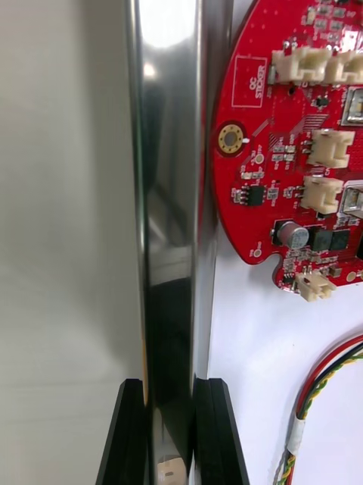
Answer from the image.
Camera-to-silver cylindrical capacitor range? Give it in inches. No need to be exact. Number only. 4
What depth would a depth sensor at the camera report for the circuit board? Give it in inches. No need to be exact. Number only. 4
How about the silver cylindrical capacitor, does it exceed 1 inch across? No.
